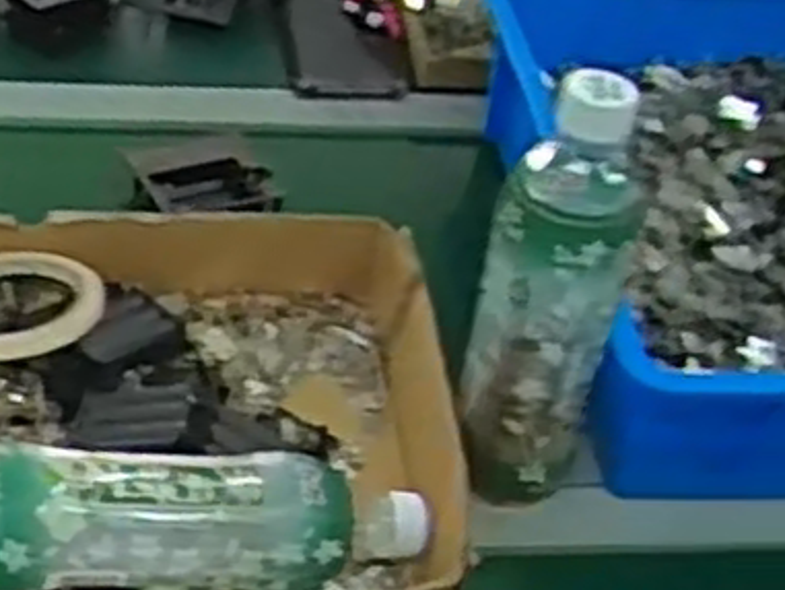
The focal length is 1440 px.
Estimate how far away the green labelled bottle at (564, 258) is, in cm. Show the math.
Endpoints: (605, 70), (498, 501)
True size ≈ 20.3 cm
Size in the image = √((605 − 498)² + (501 − 70)²) = 444 px
Depth = focal length × true size ÷ size in the image = 1440 × 20.3 ÷ 444 = 65.8 cm
